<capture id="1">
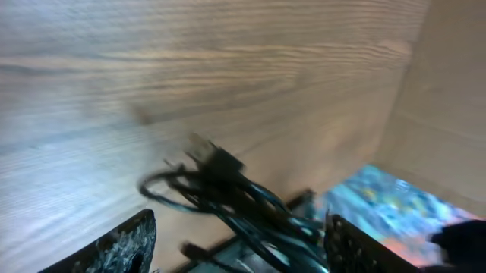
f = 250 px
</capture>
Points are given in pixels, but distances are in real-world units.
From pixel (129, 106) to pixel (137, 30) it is 79 millimeters.
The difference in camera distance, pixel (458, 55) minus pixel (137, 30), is 418 millimeters.
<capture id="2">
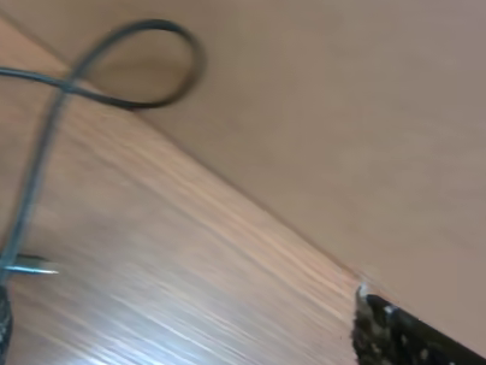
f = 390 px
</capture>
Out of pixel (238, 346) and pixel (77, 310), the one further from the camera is pixel (238, 346).
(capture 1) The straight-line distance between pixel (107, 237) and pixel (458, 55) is 891 millimeters.
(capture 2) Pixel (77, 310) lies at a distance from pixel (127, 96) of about 166 millimeters.
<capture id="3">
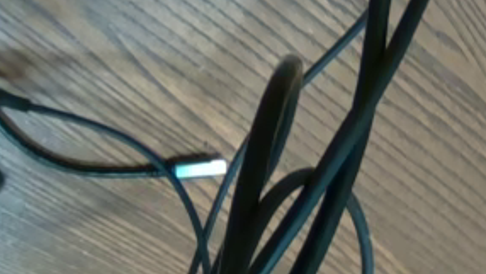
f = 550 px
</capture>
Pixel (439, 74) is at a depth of 332 millimeters.
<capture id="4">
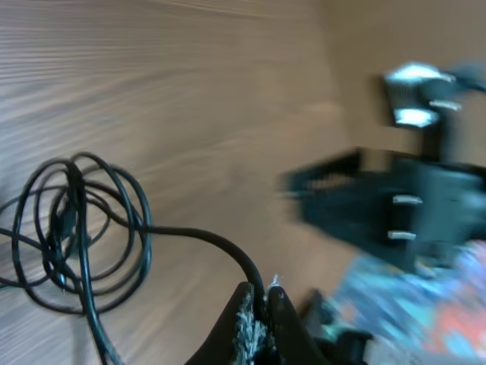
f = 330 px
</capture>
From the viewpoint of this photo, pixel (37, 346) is 316 millimeters away.
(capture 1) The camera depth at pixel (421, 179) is 813 millimeters.
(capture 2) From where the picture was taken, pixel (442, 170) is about 258 millimeters away.
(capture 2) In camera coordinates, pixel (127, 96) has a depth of 307 millimeters.
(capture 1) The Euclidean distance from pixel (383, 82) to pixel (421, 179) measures 378 millimeters.
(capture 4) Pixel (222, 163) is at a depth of 532 millimeters.
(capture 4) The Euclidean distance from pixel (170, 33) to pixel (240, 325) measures 491 millimeters.
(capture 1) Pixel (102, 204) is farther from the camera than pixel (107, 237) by 225 millimeters.
